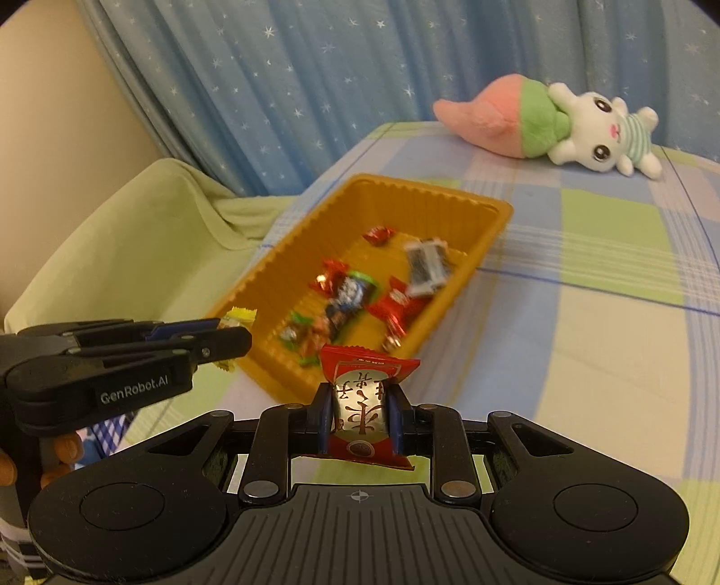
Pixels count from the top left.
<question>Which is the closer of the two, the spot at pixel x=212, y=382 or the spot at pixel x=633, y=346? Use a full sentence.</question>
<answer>Of the spot at pixel x=633, y=346 and the spot at pixel x=212, y=382, the one nearer the lens is the spot at pixel x=633, y=346.</answer>
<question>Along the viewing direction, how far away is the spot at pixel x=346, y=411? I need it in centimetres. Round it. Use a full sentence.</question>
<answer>Along the camera's viewing axis, the spot at pixel x=346, y=411 is 12cm out.</answer>
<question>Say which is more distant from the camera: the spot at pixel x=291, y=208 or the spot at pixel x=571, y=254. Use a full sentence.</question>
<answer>Checking the spot at pixel x=291, y=208 against the spot at pixel x=571, y=254, the farther from the camera turns out to be the spot at pixel x=291, y=208.</answer>
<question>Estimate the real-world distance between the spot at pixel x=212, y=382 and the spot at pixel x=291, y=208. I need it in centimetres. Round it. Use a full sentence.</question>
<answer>The spot at pixel x=212, y=382 and the spot at pixel x=291, y=208 sit about 33cm from each other.</answer>
